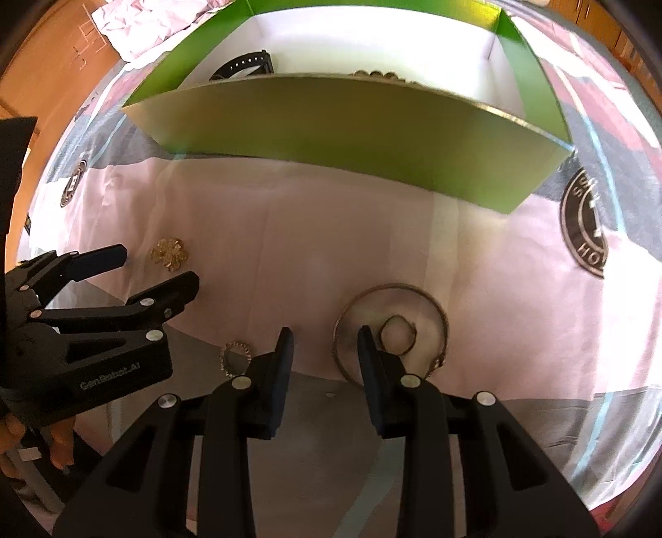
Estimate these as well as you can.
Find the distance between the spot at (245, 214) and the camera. 15.0 cm from the camera.
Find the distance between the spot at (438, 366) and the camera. 11.5 cm from the camera.
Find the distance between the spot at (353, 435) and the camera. 11.3 cm from the camera.
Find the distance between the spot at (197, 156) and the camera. 17.0 cm from the camera.
